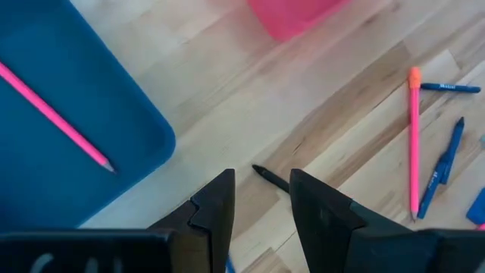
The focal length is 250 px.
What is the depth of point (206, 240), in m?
0.053
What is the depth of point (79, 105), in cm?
22.5
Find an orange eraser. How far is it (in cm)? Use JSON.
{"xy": [414, 73], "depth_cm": 28.9}
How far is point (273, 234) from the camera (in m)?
0.265
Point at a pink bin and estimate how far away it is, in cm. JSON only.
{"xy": [289, 16], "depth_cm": 23.3}
